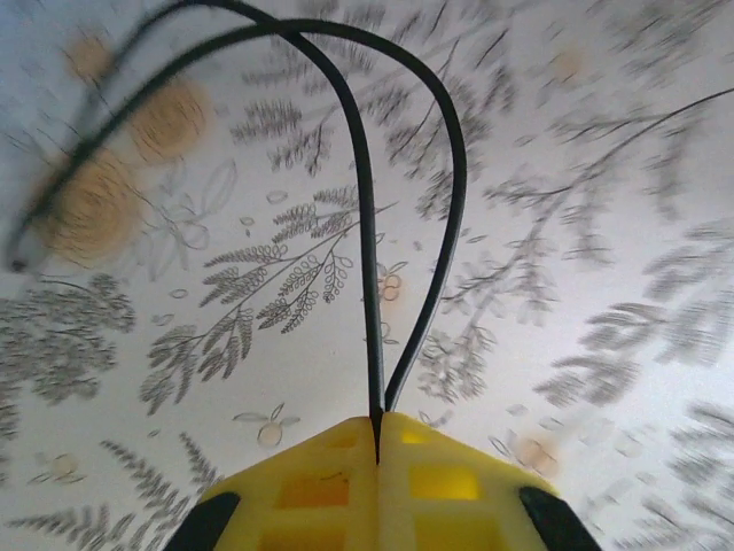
distance from the point at (435, 359) to the flowered table at (596, 287) (cm): 5.9
distance from the point at (293, 234) to the point at (228, 116) (cm): 4.8
distance from the point at (53, 330) to the point at (229, 266) (cm): 6.7
distance from the point at (505, 429) to the point at (55, 390) (cm): 15.6
the point at (55, 390) camera range (cm): 15.6
the flowered table at (596, 287) distance from viewpoint (cm): 14.9
